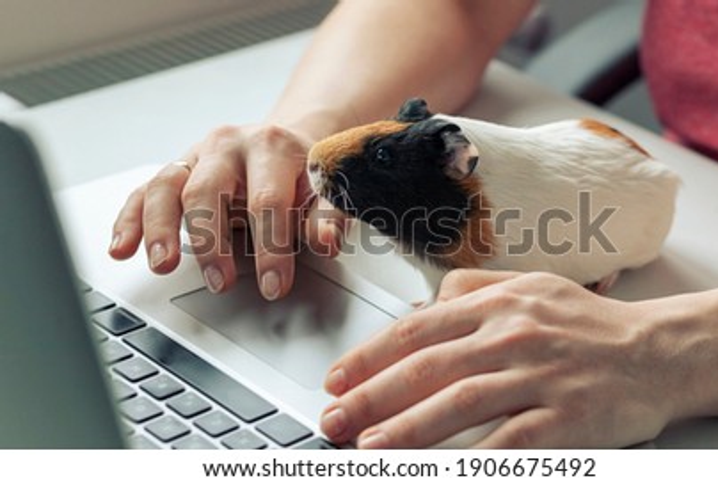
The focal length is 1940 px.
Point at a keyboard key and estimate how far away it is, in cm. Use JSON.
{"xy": [201, 375], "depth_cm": 92.5}
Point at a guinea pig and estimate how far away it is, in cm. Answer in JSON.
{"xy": [503, 192], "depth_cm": 95.0}
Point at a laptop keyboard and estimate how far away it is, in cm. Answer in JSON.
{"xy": [183, 391], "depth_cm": 91.2}
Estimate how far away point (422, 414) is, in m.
0.873
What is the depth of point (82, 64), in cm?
126.1
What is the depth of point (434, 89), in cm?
117.7
